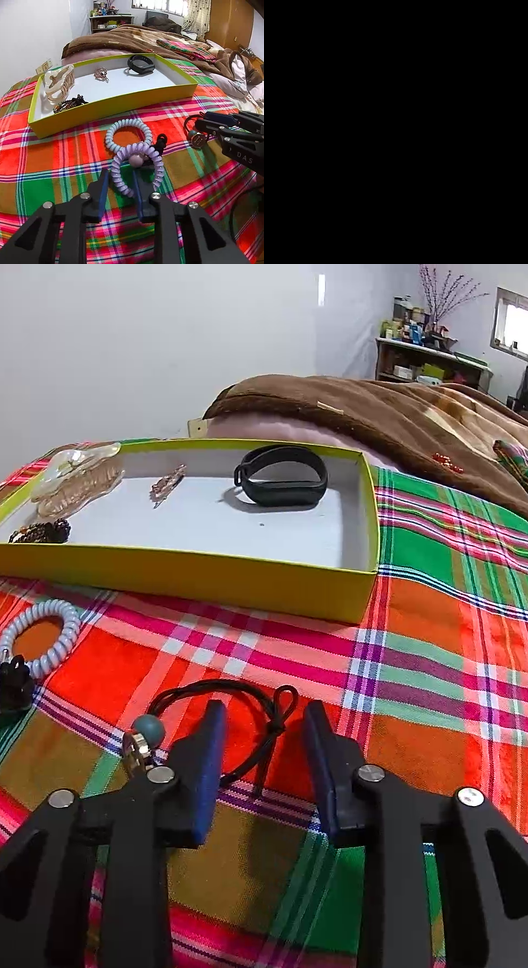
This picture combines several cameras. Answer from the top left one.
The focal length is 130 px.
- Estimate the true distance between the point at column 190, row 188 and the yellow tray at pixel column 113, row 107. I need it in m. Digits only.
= 0.136
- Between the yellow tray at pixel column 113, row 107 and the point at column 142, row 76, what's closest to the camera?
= yellow tray at pixel column 113, row 107
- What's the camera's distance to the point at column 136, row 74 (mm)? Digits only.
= 248
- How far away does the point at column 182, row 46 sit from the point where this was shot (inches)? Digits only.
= 26.1
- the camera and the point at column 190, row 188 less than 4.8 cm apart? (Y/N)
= N
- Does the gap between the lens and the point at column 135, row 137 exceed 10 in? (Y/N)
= N
